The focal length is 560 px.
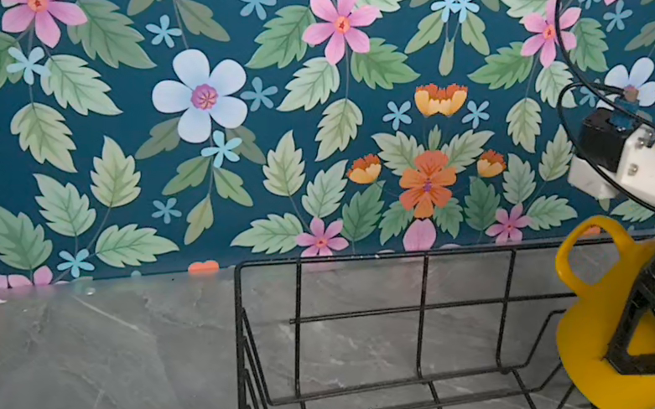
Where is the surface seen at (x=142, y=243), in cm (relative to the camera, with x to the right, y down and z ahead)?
(-19.0, 3.3, 62.3)

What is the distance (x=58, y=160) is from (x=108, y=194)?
5.5 centimetres

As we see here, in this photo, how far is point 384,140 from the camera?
0.62 meters

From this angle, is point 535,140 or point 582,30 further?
point 535,140

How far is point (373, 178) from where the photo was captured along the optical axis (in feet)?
2.10

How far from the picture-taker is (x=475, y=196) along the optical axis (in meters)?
0.68

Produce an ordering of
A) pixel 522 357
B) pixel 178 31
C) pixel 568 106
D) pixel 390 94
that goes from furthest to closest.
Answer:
pixel 568 106
pixel 390 94
pixel 522 357
pixel 178 31

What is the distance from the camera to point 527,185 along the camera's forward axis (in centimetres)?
68.9

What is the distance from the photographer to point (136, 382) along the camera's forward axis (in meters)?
0.51

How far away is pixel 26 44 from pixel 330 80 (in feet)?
0.88

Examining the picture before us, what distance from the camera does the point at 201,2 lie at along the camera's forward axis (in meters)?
0.51

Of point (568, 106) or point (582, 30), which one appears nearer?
point (582, 30)

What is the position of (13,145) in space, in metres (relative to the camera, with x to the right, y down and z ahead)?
(-0.283, -0.055, 0.543)

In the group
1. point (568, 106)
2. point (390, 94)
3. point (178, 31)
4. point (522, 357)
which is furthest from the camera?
point (568, 106)

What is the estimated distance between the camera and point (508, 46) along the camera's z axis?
23.03 inches

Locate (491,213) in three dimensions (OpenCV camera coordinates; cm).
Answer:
(20.8, 0.8, 69.9)

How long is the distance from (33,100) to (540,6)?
0.50m

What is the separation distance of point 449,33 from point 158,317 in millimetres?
390

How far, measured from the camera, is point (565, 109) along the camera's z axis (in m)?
0.64

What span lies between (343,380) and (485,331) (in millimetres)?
158

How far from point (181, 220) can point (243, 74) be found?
6.47 inches

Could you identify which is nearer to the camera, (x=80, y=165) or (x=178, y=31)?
(x=178, y=31)

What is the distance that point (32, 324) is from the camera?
1.838 ft
